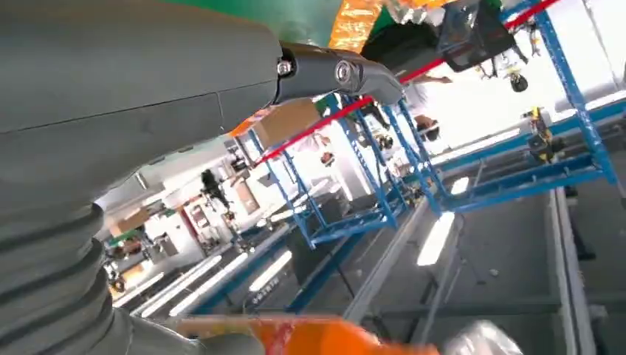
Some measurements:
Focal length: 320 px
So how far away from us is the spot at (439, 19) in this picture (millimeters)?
818mm.
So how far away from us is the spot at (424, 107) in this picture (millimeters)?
3233mm.
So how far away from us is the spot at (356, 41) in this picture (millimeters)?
510mm.
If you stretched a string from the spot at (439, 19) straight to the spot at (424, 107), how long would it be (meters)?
2.57m.
